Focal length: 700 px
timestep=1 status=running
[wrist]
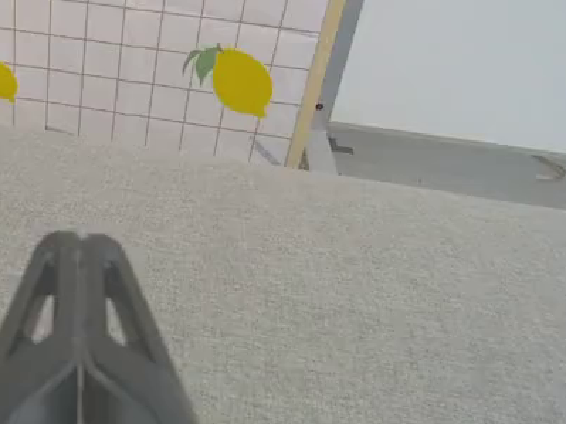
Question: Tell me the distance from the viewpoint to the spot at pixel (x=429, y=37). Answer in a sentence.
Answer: In this image, the depth of the spot at pixel (x=429, y=37) is roughly 1133 mm.

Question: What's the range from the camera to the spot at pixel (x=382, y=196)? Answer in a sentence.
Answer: The range from the camera to the spot at pixel (x=382, y=196) is 467 mm.

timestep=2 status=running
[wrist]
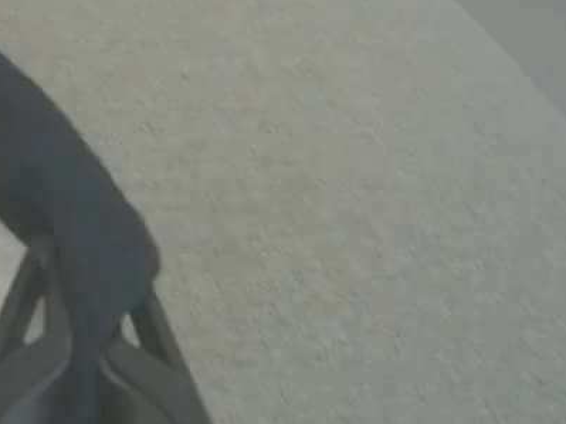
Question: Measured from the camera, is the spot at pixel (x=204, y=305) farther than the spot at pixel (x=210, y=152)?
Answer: No

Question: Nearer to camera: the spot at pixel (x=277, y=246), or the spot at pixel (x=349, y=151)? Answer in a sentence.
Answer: For the spot at pixel (x=277, y=246) versus the spot at pixel (x=349, y=151), closer to the camera is the spot at pixel (x=277, y=246).

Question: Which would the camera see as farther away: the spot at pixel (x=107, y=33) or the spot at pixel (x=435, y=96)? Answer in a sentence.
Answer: Of the spot at pixel (x=107, y=33) and the spot at pixel (x=435, y=96), the camera is farther from the spot at pixel (x=435, y=96).

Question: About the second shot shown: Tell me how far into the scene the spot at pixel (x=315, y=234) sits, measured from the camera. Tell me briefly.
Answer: The depth of the spot at pixel (x=315, y=234) is 275 mm.

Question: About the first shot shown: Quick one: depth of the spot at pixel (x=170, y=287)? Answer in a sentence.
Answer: The distance from the camera to the spot at pixel (x=170, y=287) is 330 mm.

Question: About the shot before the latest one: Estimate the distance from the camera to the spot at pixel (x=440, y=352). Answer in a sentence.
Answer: The estimated depth of the spot at pixel (x=440, y=352) from the camera is 343 mm.

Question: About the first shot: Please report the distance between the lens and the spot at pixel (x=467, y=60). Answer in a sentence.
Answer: Relative to the camera, the spot at pixel (x=467, y=60) sits at a depth of 1156 mm.

